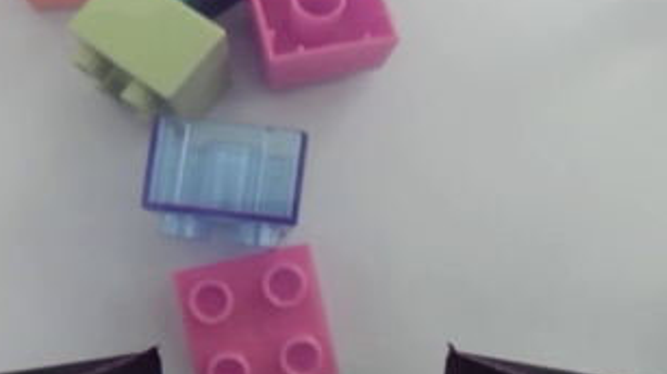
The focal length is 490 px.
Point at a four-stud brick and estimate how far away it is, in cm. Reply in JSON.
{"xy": [259, 322], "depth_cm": 10.5}
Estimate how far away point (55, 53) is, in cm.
12.3
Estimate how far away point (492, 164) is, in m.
0.132
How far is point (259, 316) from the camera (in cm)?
10.5
